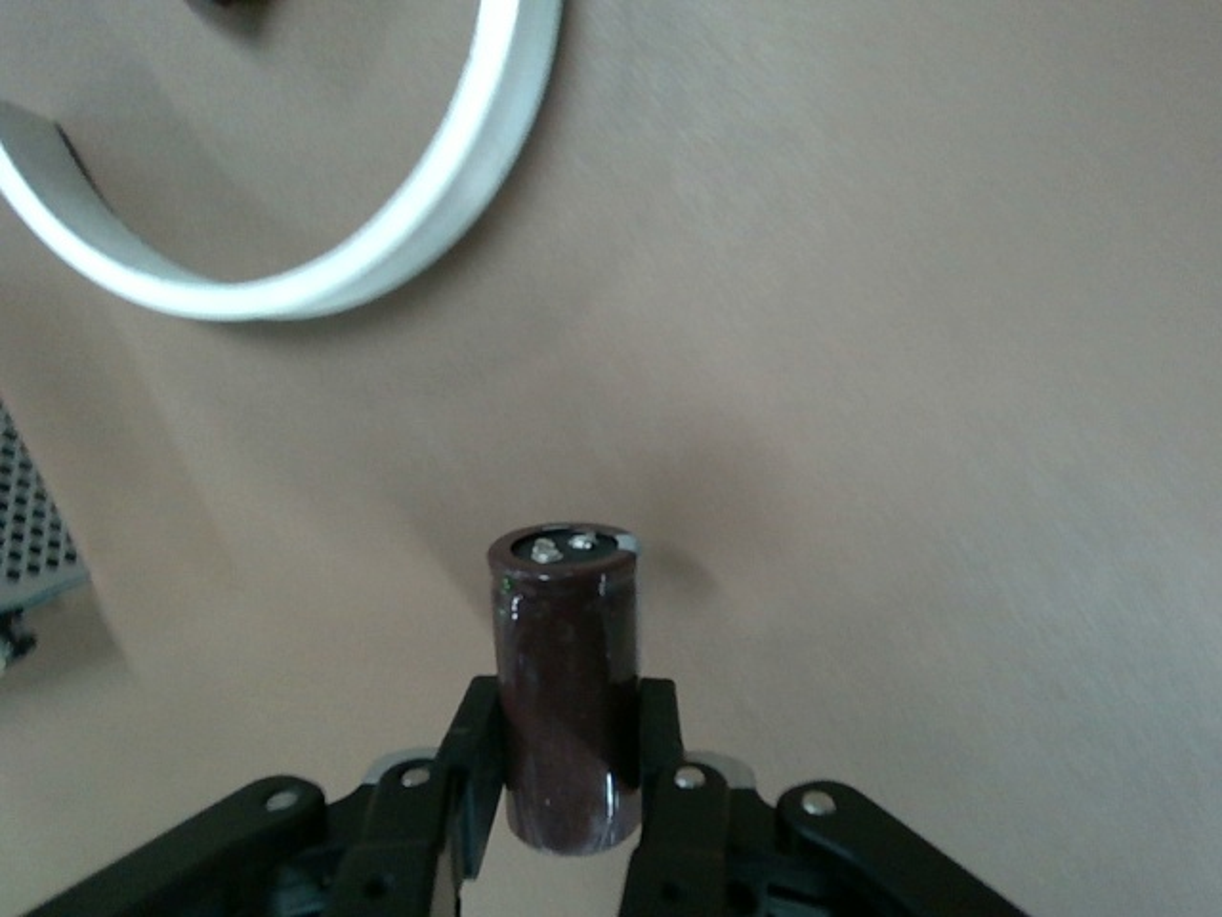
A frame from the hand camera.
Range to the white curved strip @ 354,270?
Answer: It's 6.6 inches away.
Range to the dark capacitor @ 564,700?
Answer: It's 5.4 inches away.
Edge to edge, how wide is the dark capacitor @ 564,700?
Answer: About 1.0 inches.
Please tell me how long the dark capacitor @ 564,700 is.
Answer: I'd guess 2.5 inches.
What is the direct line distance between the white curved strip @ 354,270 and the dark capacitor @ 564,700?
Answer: roughly 4.2 inches
